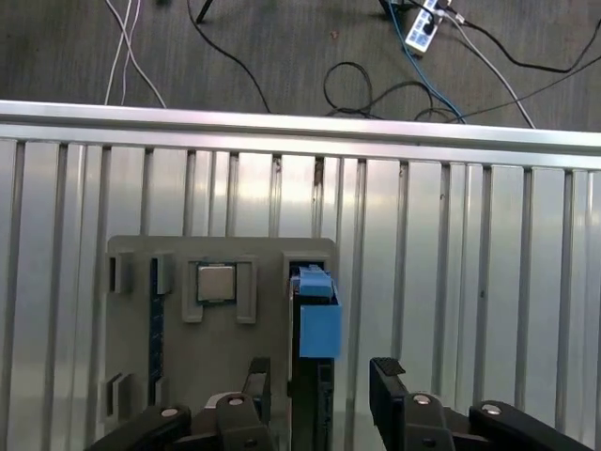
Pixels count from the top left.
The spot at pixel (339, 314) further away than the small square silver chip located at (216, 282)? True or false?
False
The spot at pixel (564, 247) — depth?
36 centimeters
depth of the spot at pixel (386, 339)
35 centimeters
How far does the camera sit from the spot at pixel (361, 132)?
35 centimeters
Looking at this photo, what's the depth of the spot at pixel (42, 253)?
34 centimeters
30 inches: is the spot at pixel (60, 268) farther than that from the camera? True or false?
False
